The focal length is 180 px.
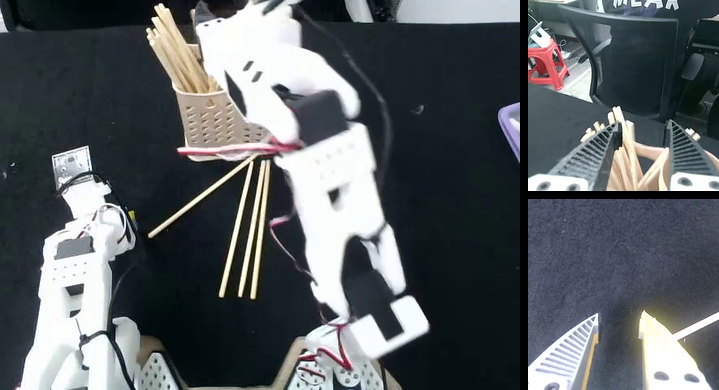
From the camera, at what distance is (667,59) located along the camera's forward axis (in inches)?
23.62

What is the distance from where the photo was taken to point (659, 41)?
1.854 feet

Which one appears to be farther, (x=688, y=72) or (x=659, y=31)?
(x=688, y=72)

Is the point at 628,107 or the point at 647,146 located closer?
the point at 647,146

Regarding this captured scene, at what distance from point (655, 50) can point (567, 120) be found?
1.133 feet

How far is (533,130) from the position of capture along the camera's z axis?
1.572 ft

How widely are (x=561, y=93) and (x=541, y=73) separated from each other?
1348 mm

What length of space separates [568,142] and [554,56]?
4.881 feet

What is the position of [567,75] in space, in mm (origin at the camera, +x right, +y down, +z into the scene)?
(-538, -200, 1788)

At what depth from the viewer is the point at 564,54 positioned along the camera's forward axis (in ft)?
6.520

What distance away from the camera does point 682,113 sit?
4.067 ft

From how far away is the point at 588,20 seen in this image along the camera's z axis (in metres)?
0.593

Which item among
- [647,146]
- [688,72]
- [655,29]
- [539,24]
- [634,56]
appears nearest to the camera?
[647,146]

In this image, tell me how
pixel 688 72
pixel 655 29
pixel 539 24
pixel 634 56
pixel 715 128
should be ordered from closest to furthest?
pixel 655 29 < pixel 634 56 < pixel 688 72 < pixel 715 128 < pixel 539 24

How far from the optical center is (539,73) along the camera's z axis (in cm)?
176.6

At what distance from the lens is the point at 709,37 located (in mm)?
1205

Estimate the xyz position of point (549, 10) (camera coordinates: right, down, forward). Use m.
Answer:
(-0.744, -0.858, 1.853)

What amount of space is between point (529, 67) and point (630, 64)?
4.625ft

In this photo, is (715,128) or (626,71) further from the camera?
(715,128)

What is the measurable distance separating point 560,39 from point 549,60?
0.719m

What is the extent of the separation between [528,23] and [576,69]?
24.56 inches

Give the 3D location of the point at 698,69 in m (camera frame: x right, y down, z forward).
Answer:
(0.336, -0.118, 0.792)

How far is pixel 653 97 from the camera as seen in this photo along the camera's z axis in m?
0.738
